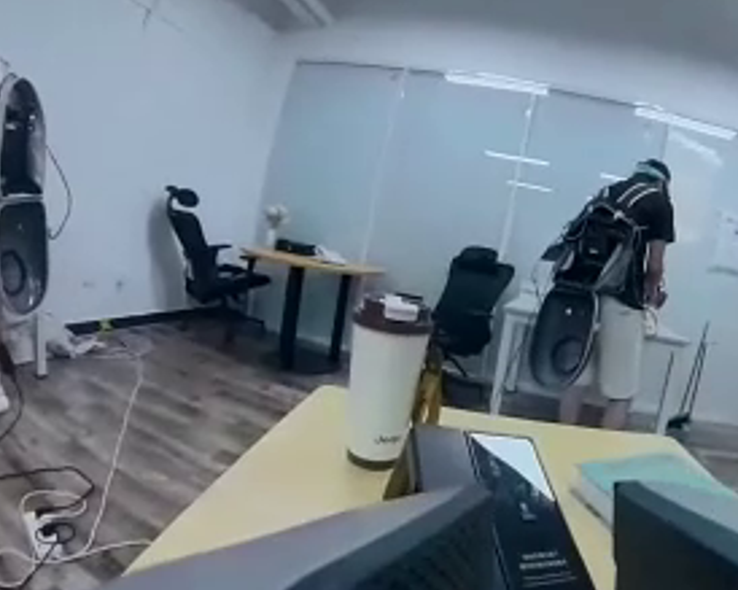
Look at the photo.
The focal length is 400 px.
I need to know which is nearer the camera, point (x=214, y=502) or point (x=373, y=30). Answer: Going with point (x=214, y=502).
In this image, which is closer: point (x=620, y=259) or point (x=725, y=203)? Answer: The closer one is point (x=620, y=259).
How far is point (x=367, y=103) from me, looking through this camera? Give it in meters. Answer: 3.33 m.
So how far away from us is point (x=243, y=9) in this picture? Give it in meters. Answer: I'd say 3.11 m.
Along the viewing direction, how far away is point (x=238, y=230)? Give it in meters. Answer: Close to 3.74 m.
Straight-line distance, point (x=238, y=230) to point (x=725, y=203)? Give it in meters. Answer: Looks like 4.03 m.
